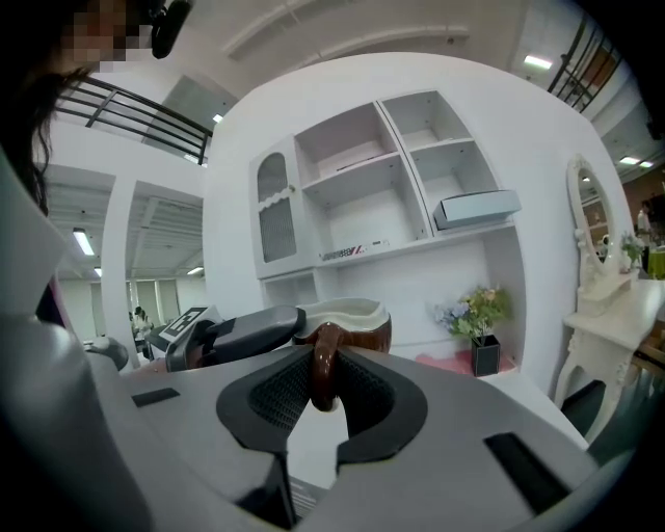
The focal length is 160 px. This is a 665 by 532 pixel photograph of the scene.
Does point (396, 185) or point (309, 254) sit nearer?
point (309, 254)

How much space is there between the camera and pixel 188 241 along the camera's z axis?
9.231 feet

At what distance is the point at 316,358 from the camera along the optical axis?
0.09 meters

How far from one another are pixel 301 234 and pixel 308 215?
0.271ft

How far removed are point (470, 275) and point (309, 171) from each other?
2.906 feet

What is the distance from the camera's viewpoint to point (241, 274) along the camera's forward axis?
109.7cm

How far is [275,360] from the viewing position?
0.261ft

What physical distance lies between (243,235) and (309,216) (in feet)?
2.48

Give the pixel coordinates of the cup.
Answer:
(348,322)

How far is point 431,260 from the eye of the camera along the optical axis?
2.042 ft

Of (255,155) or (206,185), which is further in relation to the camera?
(206,185)

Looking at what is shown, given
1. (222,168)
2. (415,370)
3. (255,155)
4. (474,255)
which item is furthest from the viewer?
(222,168)

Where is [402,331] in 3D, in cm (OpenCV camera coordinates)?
(33.8, 31.0, 66.8)

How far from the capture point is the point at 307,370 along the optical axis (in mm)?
91

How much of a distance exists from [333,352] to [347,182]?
64.4 centimetres

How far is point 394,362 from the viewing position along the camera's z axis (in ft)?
0.25

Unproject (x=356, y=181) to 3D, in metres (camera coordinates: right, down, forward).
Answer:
(0.108, -0.351, 0.599)

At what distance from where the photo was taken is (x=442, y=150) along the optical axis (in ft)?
1.36
